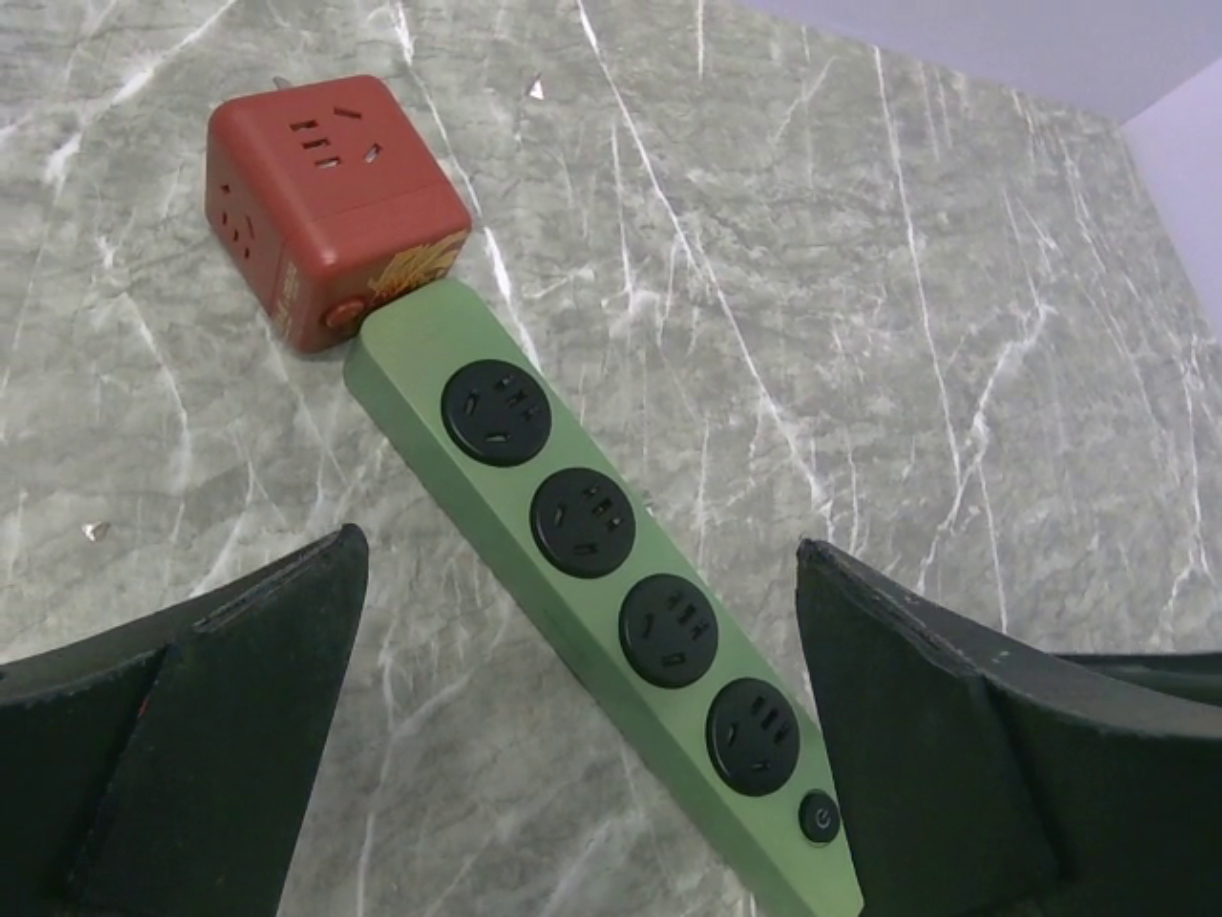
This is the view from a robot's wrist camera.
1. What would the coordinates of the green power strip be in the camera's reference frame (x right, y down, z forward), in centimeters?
[-3.4, -0.4, 23.3]
